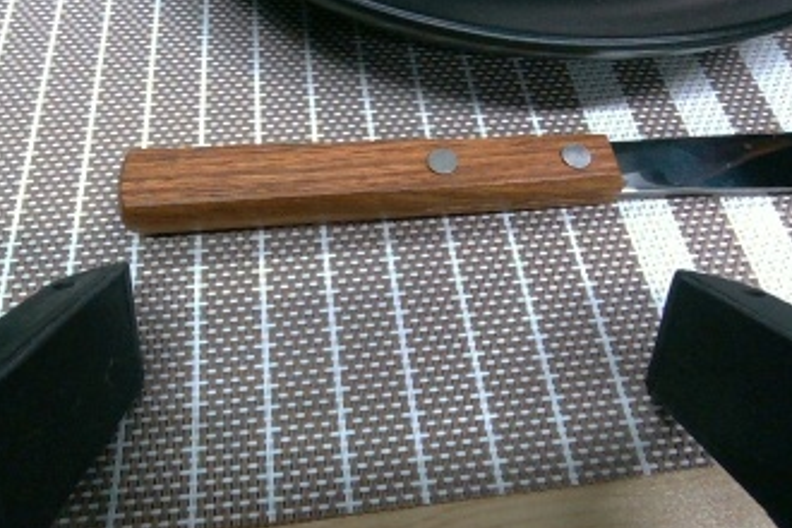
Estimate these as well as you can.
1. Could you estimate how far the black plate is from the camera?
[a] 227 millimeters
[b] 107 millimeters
b
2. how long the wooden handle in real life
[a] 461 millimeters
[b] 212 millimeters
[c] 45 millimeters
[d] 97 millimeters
d
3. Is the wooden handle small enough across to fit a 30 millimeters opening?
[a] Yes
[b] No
a
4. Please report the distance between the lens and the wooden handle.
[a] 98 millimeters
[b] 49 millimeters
a
